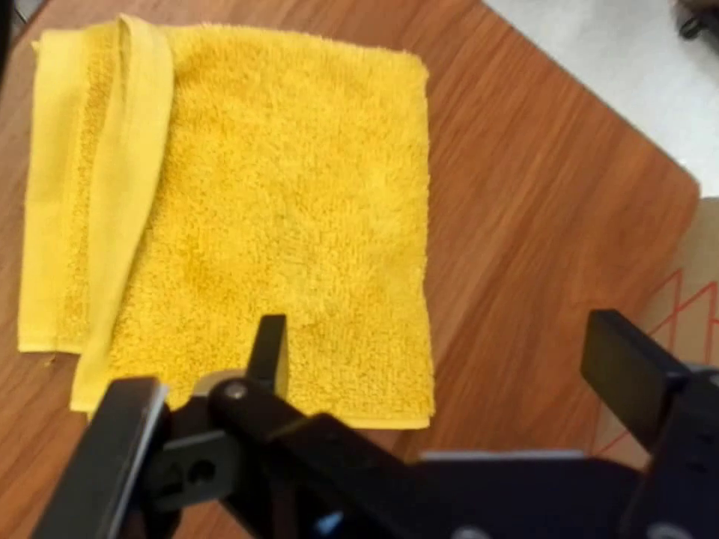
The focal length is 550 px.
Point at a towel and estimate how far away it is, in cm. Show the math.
Position in the image: (290, 202)
Opposite edges: (24, 210), (428, 231)
Apparent size = √((428 - 24)² + (231 - 210)²) = 405 px
Actual size ≈ 17.7 cm
Depth = focal length × actual size / apparent size = 550 × 17.7 / 405 = 24.0 cm
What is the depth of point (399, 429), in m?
0.268
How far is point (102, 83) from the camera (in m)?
0.230
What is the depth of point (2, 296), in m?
0.224
